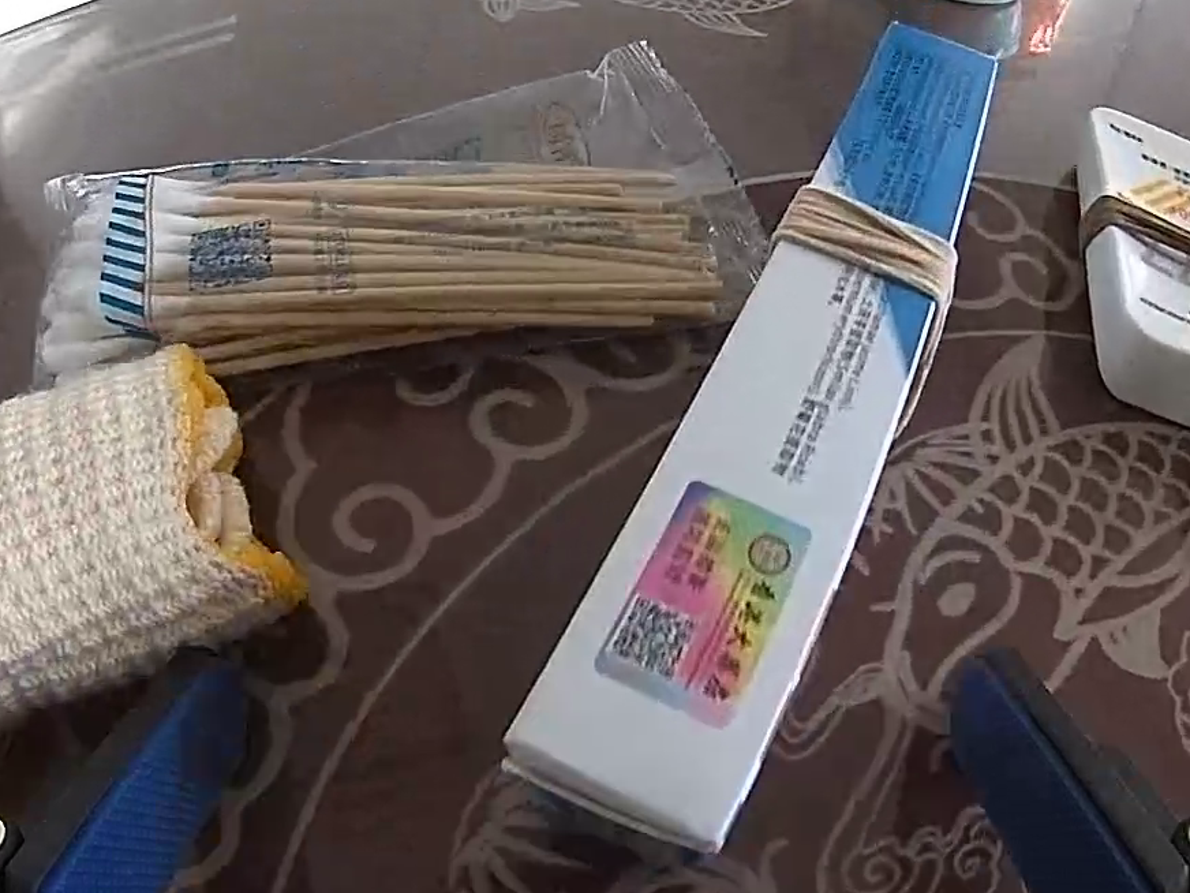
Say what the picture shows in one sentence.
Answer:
The picture shows a robot gripper's view of a patterned brown surface holding packaged cotton swabs, a long banded box, a knitted item and part of a white container.
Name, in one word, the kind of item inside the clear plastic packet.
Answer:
Swabs
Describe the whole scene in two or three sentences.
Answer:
A clear plastic packet of wooden-stick cotton swabs, a long blue and white box with a rubber band around it, and a knitted cream-coloured item with a yellow edge lie on a dark brown surface decorated with fish and swirls. A white container with a band around it is partly visible at the right edge. Two blue and black gripper fingers reach in from the bottom corners.
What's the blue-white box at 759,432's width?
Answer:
0.024 metres
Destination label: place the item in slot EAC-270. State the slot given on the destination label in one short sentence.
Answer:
The slot is EAC-270.
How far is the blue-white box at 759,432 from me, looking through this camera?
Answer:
0.095 metres
